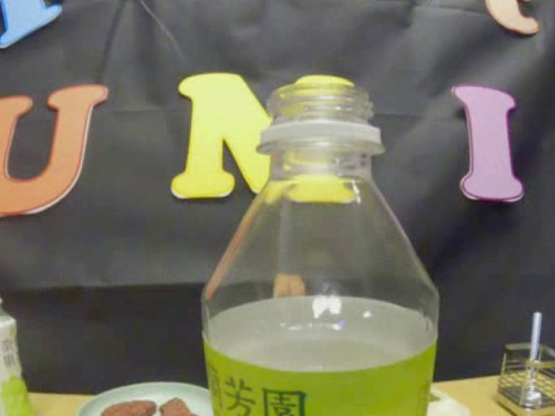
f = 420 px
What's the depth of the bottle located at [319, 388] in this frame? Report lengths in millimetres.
81 mm
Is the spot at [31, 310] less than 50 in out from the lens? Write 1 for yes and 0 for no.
1
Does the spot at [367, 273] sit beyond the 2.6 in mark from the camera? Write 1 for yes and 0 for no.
1
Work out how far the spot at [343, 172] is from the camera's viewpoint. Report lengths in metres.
0.111 m
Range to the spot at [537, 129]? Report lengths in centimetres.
80.9 cm
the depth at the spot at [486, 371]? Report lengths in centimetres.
70.4 cm
